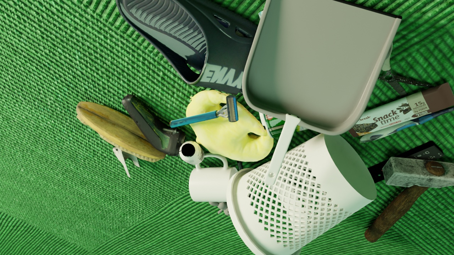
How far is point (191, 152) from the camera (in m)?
0.602
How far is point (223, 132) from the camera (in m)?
0.547
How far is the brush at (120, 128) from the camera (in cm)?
65.0
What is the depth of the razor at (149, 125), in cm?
62.4
